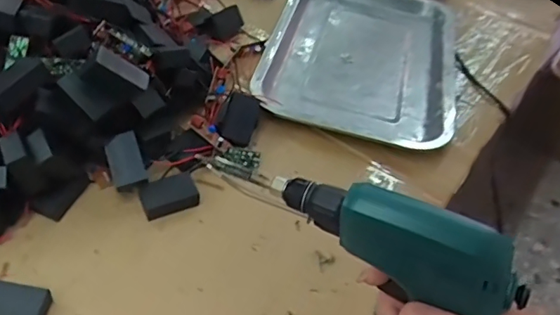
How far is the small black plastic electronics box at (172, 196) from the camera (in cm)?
43.7
